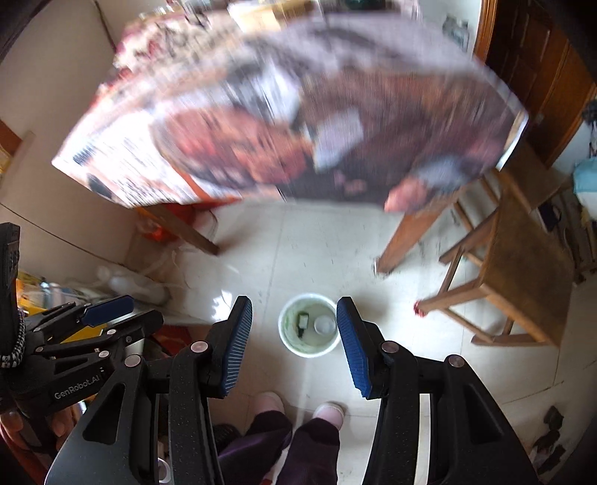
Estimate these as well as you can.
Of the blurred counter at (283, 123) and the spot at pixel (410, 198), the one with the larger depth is the spot at pixel (410, 198).
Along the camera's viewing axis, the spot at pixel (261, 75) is 148 mm out.
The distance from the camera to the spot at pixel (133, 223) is 937 mm.
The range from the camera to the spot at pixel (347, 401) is 642 mm.
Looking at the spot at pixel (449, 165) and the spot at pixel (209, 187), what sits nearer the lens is the spot at pixel (449, 165).
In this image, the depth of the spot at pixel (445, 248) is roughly 747 mm.
